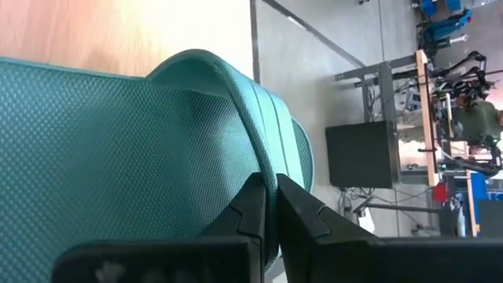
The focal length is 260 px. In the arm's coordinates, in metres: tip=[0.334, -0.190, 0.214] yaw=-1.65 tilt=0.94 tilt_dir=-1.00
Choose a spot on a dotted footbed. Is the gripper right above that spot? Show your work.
Dotted footbed: at (118, 149)
Going straight down, the gripper lands at: (225, 182)
Error right in the picture ≈ -0.048 m
Error up in the picture ≈ 0.013 m
Picture right, in the arm's axes = (cos(yaw), sin(yaw)) = (cos(-1.65), sin(-1.65)) = (-0.079, -0.997)
Picture up, in the arm's axes = (-sin(yaw), cos(yaw)) = (0.997, -0.079)
Move = error right * picture right + error up * picture up = -0.048 * (-0.079, -0.997) + 0.013 * (0.997, -0.079) = (0.017, 0.047) m
New position = tip + move = (0.334, -0.190) + (0.017, 0.047) = (0.351, -0.143) m
Distance to move = sqrt(0.017^2 + 0.047^2) = 0.050 m
Lined up (within 0.02 m)? 0.050 >= 0.02, so no
